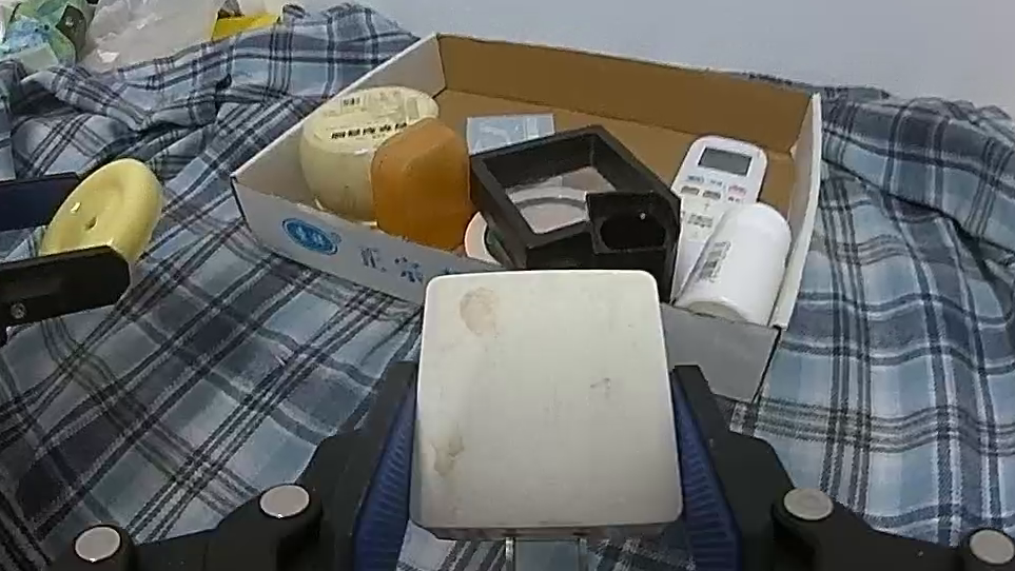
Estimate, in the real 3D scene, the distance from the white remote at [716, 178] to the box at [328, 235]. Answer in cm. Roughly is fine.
18
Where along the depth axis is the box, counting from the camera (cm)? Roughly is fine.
26
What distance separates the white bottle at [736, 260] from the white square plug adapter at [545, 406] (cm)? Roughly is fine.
12
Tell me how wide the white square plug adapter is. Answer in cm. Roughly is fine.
4
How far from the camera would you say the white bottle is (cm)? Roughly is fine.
21
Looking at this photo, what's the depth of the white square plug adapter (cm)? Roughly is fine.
11
